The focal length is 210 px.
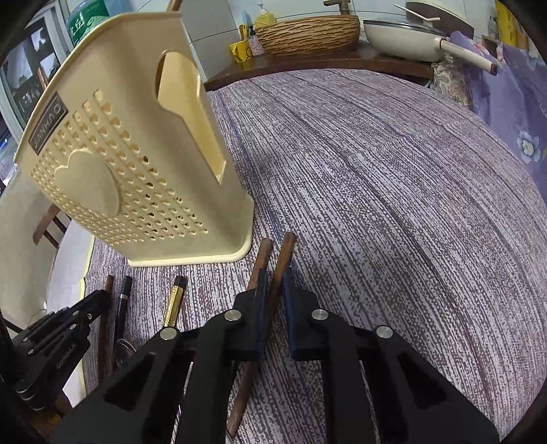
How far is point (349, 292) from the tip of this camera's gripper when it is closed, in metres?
0.047

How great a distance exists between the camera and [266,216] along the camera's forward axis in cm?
16.6

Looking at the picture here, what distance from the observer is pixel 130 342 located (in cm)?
12.2

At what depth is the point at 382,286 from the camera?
0.365 feet

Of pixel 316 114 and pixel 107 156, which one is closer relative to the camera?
pixel 107 156

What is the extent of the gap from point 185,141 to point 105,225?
100 mm

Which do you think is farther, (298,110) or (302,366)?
(298,110)

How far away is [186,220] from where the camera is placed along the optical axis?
4.43 inches

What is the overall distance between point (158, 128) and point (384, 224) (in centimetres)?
14.6

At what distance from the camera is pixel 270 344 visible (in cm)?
10.8

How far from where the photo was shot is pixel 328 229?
145mm

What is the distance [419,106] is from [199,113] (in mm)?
305

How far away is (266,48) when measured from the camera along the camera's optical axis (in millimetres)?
559

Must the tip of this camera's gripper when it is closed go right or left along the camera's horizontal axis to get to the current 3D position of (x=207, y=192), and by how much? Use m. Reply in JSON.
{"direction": "left", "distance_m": 0.036}

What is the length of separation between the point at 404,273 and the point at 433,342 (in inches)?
1.97

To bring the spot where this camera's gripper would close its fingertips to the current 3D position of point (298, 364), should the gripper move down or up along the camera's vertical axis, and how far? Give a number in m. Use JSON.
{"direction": "down", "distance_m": 0.044}

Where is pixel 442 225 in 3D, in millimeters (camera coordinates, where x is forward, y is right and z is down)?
(120, 125, 4)

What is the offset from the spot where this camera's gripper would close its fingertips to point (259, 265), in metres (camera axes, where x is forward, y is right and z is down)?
(0.009, -0.011, -0.007)

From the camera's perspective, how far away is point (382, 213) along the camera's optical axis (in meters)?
0.140

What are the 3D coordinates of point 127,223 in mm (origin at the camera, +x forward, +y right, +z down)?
(113, -95, 2)

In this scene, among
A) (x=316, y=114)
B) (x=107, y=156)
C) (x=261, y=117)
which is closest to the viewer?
(x=107, y=156)

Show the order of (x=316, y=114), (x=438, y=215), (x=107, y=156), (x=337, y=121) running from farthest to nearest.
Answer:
1. (x=316, y=114)
2. (x=337, y=121)
3. (x=438, y=215)
4. (x=107, y=156)

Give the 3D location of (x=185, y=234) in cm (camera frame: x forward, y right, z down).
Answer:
(12.5, -5.6, 0.9)

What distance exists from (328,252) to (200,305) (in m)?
0.095

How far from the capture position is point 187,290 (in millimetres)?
143

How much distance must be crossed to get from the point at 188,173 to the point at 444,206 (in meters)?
0.181
